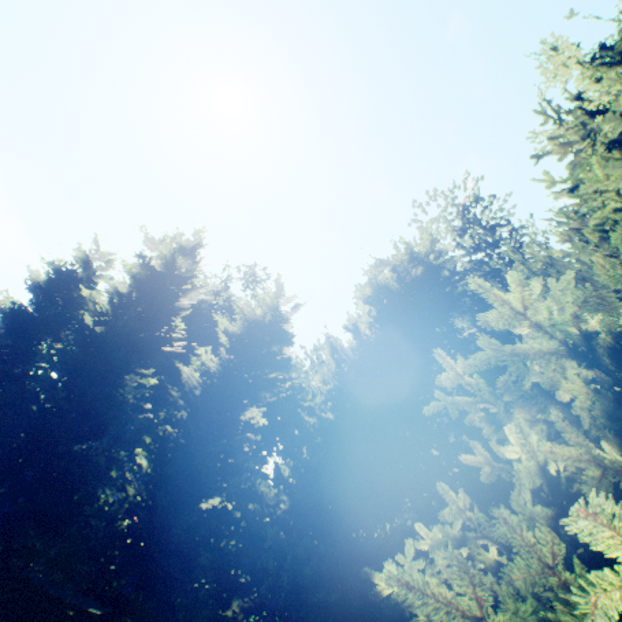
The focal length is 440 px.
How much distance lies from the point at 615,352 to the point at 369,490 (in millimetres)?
9240

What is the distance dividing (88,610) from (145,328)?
938 centimetres

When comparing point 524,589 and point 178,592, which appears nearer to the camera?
point 524,589

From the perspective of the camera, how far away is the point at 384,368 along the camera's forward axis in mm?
14073

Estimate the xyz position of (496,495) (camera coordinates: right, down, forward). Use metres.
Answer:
(3.88, 3.83, 8.78)

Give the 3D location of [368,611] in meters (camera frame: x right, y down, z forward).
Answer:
(1.55, 7.86, 11.35)

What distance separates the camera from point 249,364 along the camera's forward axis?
16.1 metres

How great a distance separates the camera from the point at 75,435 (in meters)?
16.8

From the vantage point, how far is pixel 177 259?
2066cm

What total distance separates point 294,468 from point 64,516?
812 centimetres

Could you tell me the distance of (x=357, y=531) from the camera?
1333 cm

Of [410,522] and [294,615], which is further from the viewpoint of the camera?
[410,522]

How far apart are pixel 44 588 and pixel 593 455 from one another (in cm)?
1678

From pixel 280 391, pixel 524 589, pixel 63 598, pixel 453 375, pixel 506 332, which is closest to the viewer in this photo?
pixel 524 589

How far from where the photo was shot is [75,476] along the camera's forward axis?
1530cm

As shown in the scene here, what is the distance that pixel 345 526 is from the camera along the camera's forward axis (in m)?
13.8

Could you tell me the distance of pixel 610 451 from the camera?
433cm

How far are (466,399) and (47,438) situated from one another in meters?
14.4

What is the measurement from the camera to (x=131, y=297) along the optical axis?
1731cm

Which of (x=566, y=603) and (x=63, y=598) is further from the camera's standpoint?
(x=63, y=598)

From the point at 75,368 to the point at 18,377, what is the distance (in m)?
3.73

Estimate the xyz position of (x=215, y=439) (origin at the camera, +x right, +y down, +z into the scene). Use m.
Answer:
(-3.23, 4.46, 15.51)

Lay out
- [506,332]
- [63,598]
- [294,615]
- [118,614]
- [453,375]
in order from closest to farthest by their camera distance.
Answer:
[453,375]
[294,615]
[118,614]
[63,598]
[506,332]
